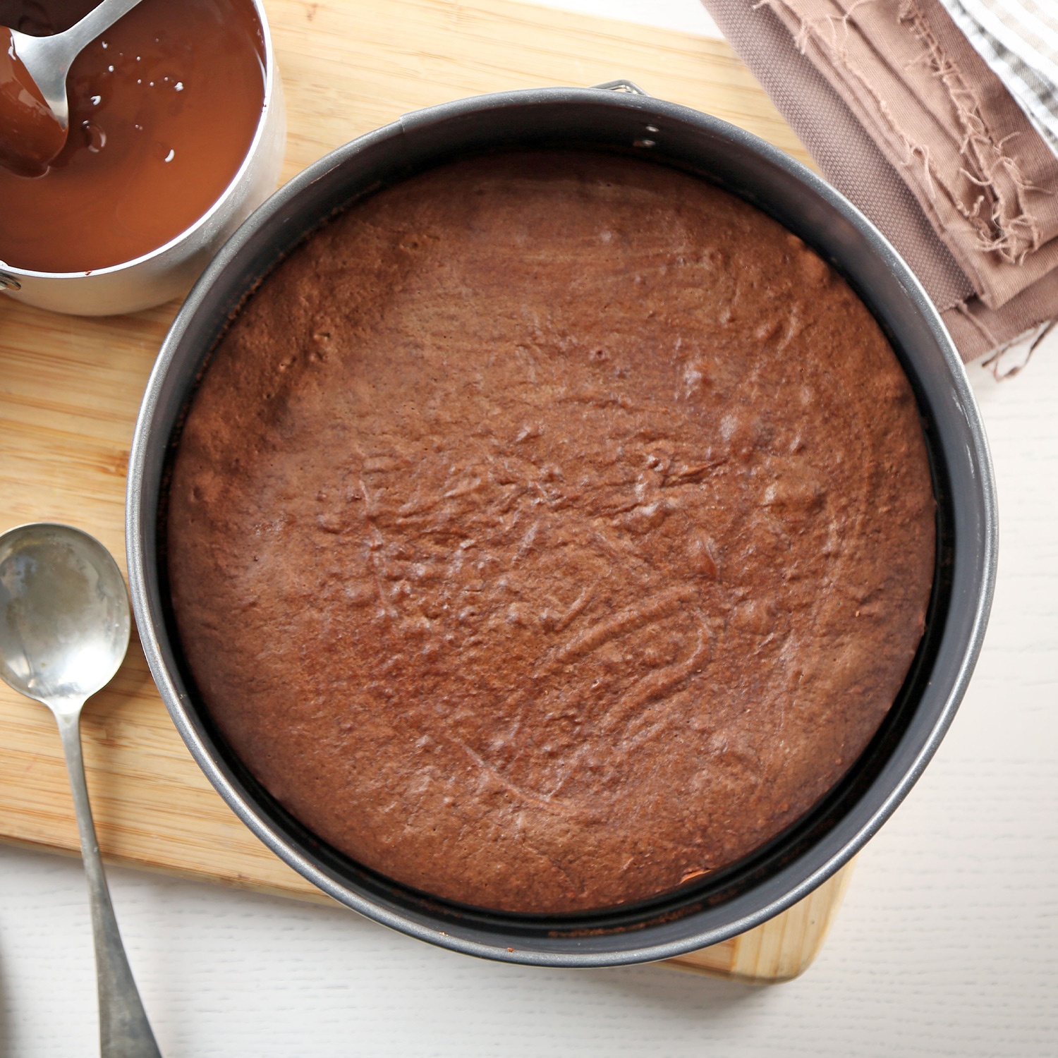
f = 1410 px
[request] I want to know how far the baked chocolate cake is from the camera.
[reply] Approx. 0.407 meters.
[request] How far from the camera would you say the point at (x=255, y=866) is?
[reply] Approx. 0.429 meters.
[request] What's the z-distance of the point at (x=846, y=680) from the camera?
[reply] Approx. 0.415 meters.
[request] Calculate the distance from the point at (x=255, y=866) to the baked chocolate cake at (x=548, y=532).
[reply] Approx. 0.137 meters.
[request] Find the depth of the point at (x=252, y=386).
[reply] Approx. 0.408 meters.
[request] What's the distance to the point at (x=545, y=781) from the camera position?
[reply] Approx. 0.409 meters.
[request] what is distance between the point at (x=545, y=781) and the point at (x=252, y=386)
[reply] Approx. 0.143 meters.
